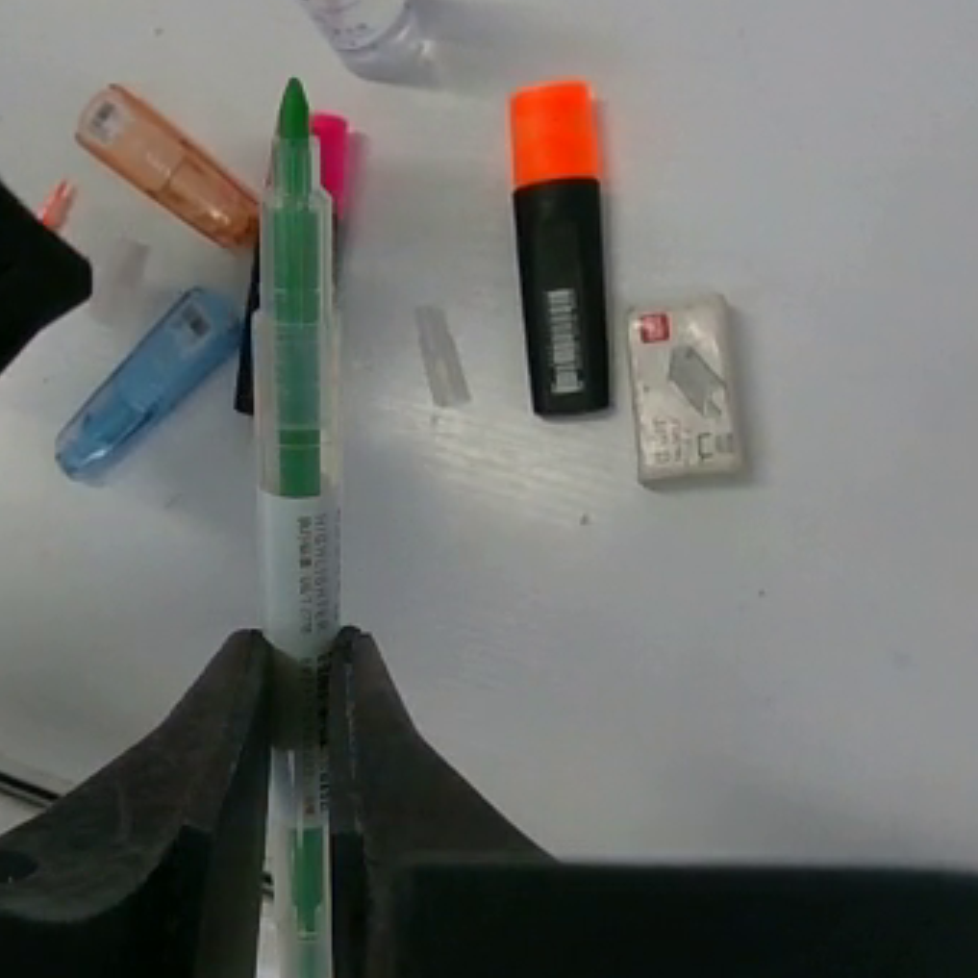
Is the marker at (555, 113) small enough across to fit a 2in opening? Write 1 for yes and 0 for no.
1
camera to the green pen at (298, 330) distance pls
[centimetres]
12.5cm from the camera.
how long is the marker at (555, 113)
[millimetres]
Around 105mm long.
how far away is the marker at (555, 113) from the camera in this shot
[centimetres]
35.6cm.
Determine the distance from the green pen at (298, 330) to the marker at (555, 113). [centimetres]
Best guess: 26.3cm.
